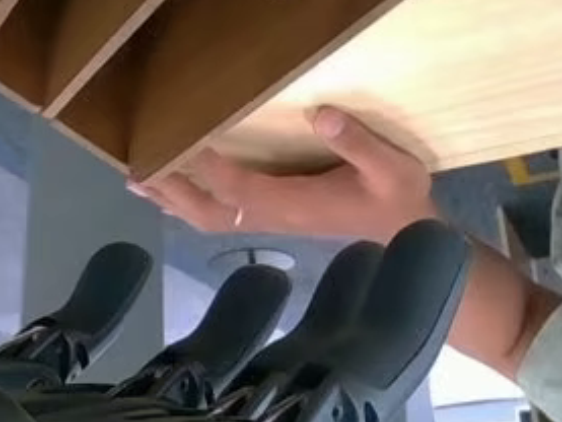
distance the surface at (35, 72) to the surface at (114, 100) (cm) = 2.5
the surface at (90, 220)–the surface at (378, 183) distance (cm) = 94.6
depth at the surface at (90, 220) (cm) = 139.3
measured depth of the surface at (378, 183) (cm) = 52.0
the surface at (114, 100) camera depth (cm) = 25.7
